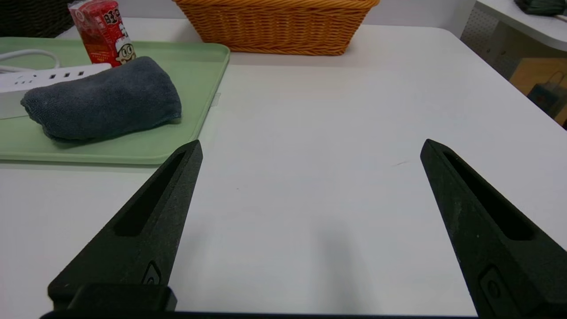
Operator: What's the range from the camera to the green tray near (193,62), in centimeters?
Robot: The camera is separated from the green tray near (193,62) by 40.7 cm.
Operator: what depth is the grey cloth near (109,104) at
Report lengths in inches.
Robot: The grey cloth near (109,104) is at a depth of 10.2 in.
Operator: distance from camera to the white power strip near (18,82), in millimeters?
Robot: The white power strip near (18,82) is at a depth of 296 mm.
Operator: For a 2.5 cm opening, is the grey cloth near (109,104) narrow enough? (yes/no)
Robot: no
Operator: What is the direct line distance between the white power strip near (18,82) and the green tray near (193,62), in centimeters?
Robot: The estimated distance from the green tray near (193,62) to the white power strip near (18,82) is 19.3 cm.
